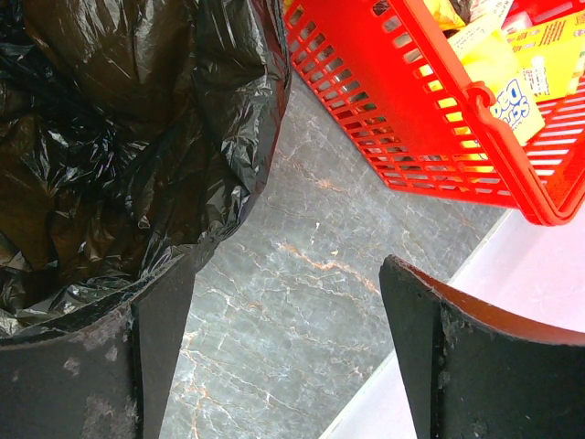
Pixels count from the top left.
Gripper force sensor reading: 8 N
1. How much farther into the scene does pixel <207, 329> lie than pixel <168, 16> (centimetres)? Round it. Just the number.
21
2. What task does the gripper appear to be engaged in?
It appears to be moving items between a basket and a black plastic bag.
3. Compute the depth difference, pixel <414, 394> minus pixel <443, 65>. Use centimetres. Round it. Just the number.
-15
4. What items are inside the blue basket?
The basket is red; it holds yellow packages.
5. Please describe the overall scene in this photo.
A black plastic bag lies at the left on a grey, marble-patterned surface, and a red plastic basket holding yellow packages stands at the upper right. The two dark jaws of a gripper extend into view from the bottom, and a pale surface is visible at the lower right.
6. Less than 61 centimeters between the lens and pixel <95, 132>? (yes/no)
Yes.
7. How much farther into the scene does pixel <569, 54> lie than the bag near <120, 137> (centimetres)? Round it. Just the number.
7
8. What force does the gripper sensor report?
8 N
